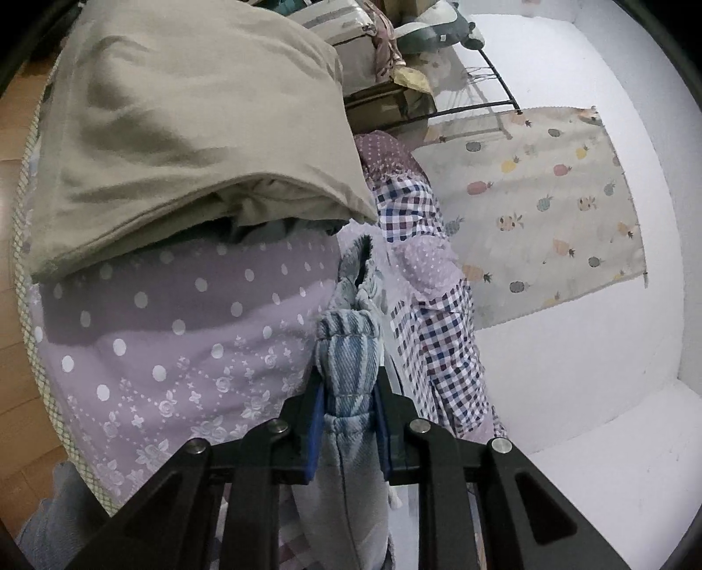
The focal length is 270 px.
### Distance of point (298, 265) from camera < 37 cm?
yes

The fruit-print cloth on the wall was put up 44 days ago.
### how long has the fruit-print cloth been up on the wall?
44 days

### Camera distance of point (386, 107)?
99.2 cm

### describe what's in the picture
A black gripper holds a pale blue garment over a bed with a lilac dotted sheet, a folded beige item and a rumpled checked quilt, next to a white wall with a fruit-print cloth.

### i need the depth for the folded beige garment located at (189, 131)
8.7 cm

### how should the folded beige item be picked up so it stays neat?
support it from underneath

### Which is closer: the pineapple-print cloth located at (548, 205), the lilac dotted bedspread located at (175, 333)?
the lilac dotted bedspread

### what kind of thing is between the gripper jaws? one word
garment

